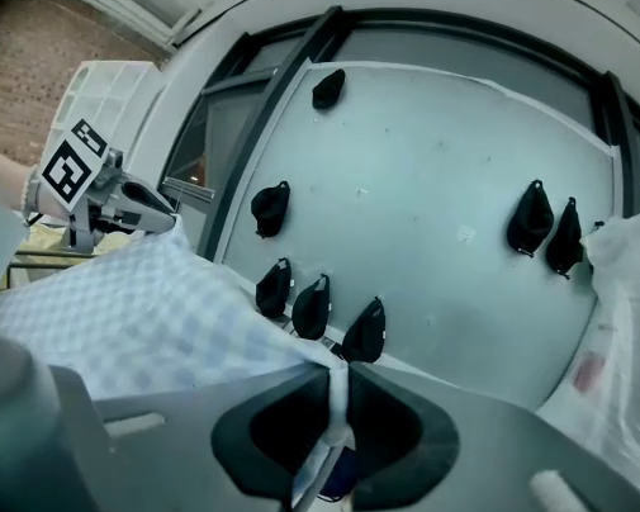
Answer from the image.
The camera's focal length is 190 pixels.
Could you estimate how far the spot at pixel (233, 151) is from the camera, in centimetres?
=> 83.6 cm.
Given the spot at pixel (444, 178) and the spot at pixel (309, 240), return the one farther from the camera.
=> The spot at pixel (309, 240).
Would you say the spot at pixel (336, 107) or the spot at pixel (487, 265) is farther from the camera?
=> The spot at pixel (336, 107).
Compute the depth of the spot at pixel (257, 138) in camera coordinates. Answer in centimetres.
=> 85.2 cm.
